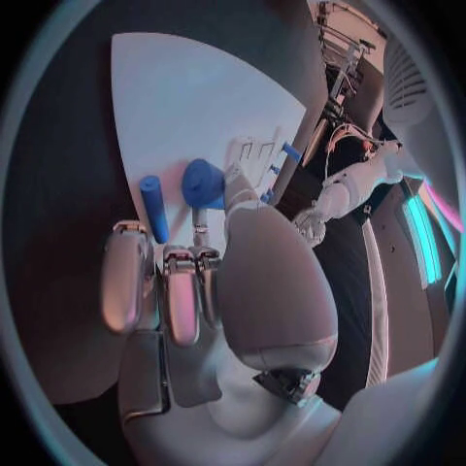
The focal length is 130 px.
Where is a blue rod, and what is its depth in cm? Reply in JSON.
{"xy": [153, 206], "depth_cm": 8.0}
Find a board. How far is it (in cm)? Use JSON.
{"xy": [184, 97], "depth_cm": 6.7}
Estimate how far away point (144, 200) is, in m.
0.08
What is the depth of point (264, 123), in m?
0.16
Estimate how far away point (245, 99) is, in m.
0.11
